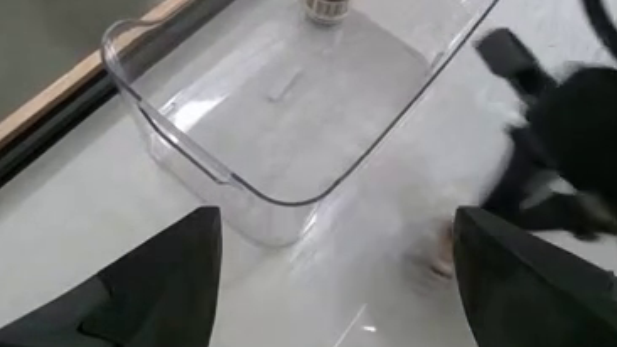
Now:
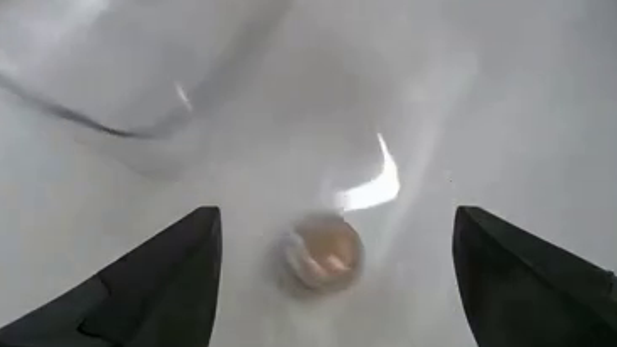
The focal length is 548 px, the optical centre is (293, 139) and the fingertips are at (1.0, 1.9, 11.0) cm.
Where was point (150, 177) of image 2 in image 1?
[266, 247]
